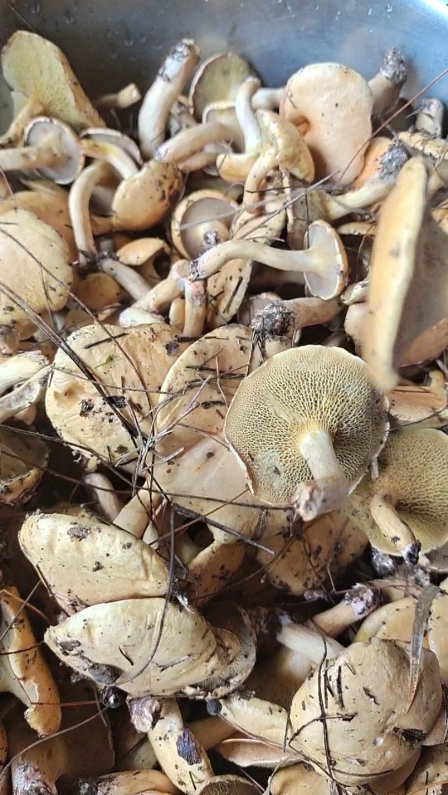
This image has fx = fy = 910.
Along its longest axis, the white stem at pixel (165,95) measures five centimetres.
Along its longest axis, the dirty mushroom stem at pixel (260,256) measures five centimetres.
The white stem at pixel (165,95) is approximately one centimetre in width.
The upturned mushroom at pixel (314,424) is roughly six centimetres across.
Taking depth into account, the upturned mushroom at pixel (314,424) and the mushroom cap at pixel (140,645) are nine centimetres apart.
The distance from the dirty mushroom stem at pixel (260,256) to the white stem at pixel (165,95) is ten centimetres.
